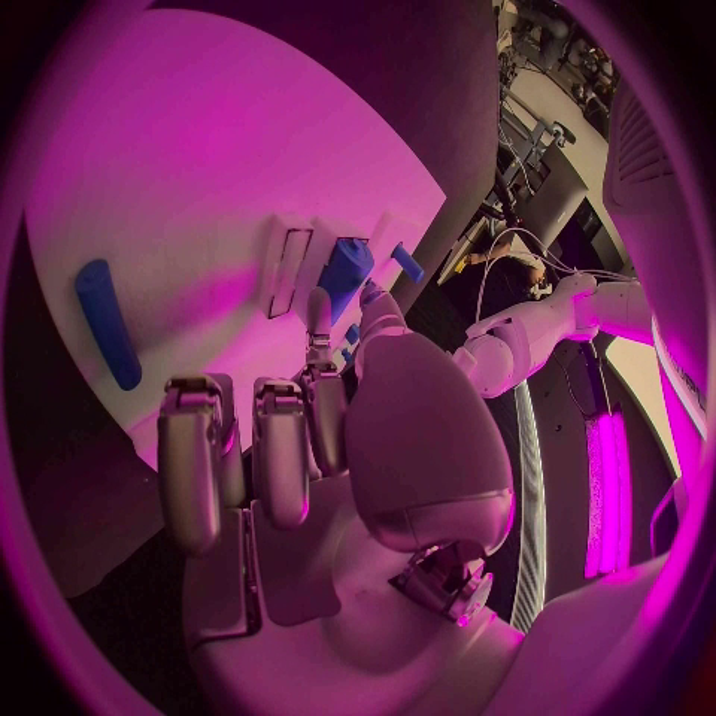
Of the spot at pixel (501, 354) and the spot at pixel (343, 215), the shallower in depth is the spot at pixel (343, 215).
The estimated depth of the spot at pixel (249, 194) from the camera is 3 inches.
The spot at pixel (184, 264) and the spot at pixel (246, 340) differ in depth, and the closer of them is the spot at pixel (184, 264).
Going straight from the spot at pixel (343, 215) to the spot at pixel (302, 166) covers 2 inches.
